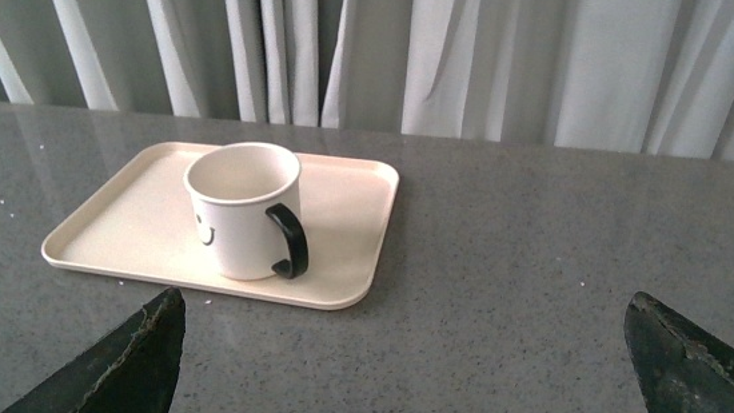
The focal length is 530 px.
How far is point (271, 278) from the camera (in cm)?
45.3
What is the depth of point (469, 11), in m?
0.561
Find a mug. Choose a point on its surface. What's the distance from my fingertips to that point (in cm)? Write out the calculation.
Where the fingertips would meet: at (403, 306), depth: about 10.0 cm
Mug: at (244, 183), depth: about 48.7 cm
Forward = object depth - fingertip depth = 48.7 - 10.0 = 38.7 cm
Right of the fingertips: about -11.5 cm
Down from the fingertips: about -2.5 cm
Straight-line distance = sqrt(forward^2 + right^2 + down^2) = sqrt(38.7^2 + (-11.5)^2 + (-2.5)^2) = 40.4 cm
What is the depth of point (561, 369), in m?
0.373
